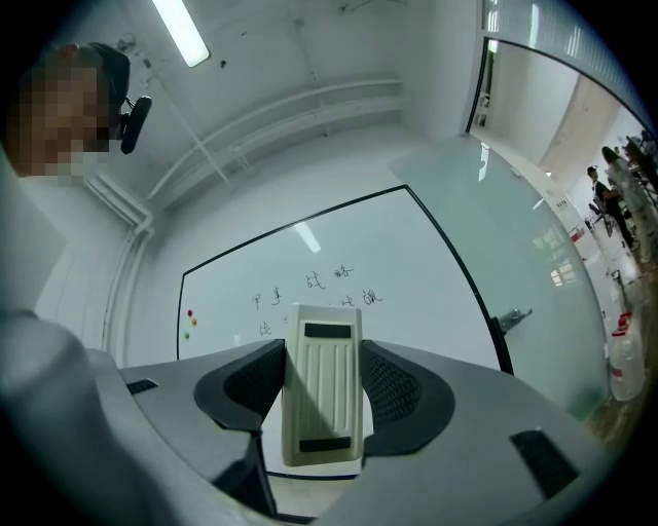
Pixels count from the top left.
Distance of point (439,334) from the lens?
Roughly 33.5 cm.

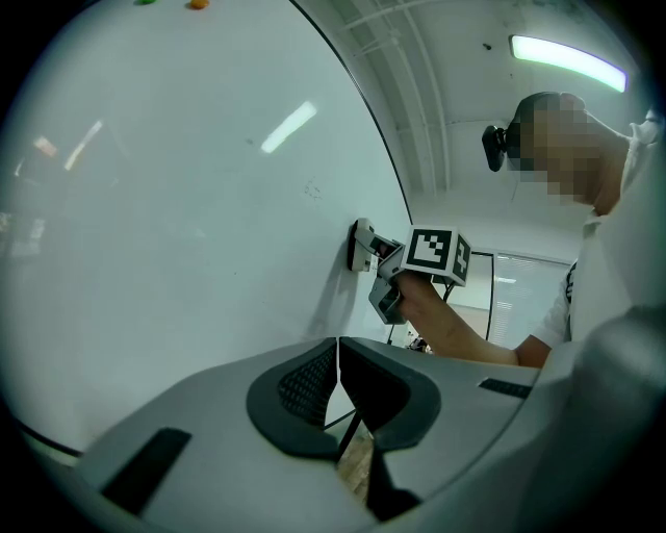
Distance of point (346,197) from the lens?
Roughly 30.2 cm.

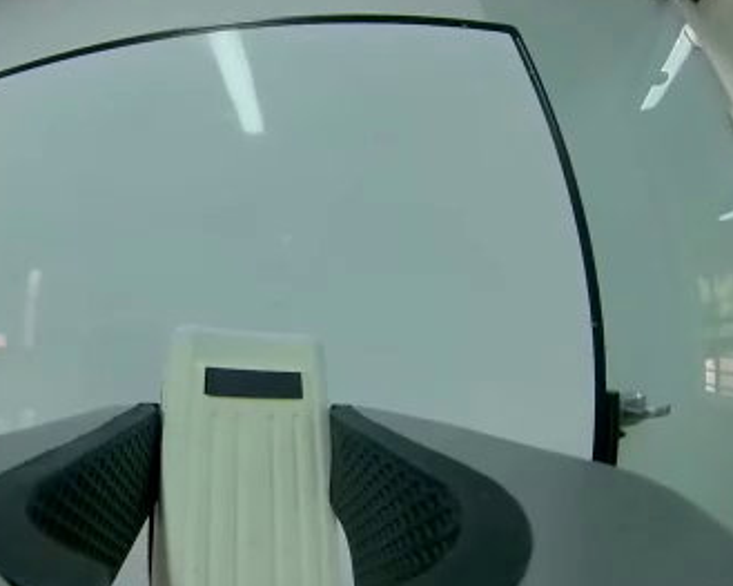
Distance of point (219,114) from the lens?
Roughly 36.8 cm.

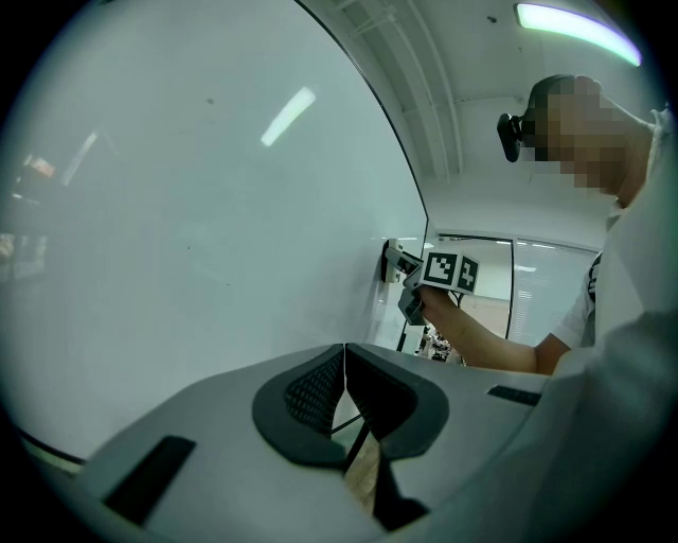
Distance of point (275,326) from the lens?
Roughly 19.0 cm.

